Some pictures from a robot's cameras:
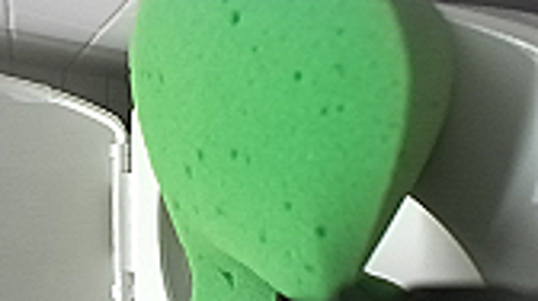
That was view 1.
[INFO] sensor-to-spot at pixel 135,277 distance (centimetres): 35.0
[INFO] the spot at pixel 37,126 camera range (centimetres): 34.6
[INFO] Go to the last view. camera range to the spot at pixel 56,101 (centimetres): 34.8
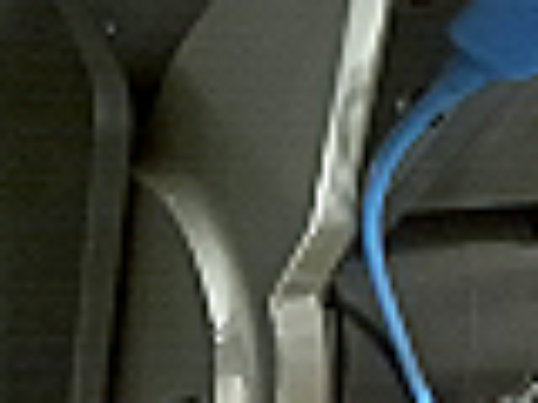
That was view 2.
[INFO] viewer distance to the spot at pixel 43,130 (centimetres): 16.8
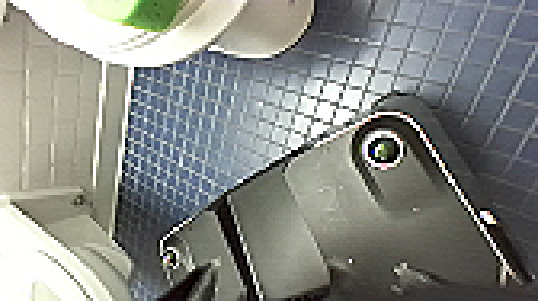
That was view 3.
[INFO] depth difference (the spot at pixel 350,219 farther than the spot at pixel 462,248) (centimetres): 7.5
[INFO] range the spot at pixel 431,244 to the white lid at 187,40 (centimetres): 45.7
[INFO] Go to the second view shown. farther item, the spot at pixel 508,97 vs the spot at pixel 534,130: spot at pixel 534,130
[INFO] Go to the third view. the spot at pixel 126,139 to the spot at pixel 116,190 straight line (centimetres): 24.3
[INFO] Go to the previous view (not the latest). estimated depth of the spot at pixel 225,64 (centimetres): 15.7
